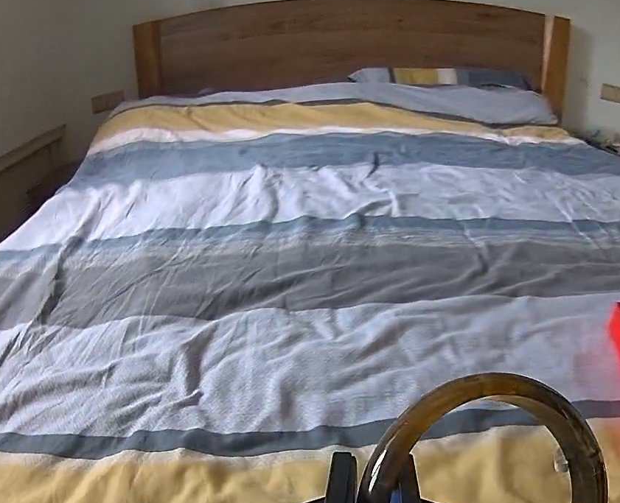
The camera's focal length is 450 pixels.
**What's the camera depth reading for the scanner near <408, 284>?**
I'd need a view that shows the scanner, and this one doesn't.

**Depth reading at the wooden headboard near <348, 40>?**
The camera is separated from the wooden headboard near <348, 40> by 1.75m.

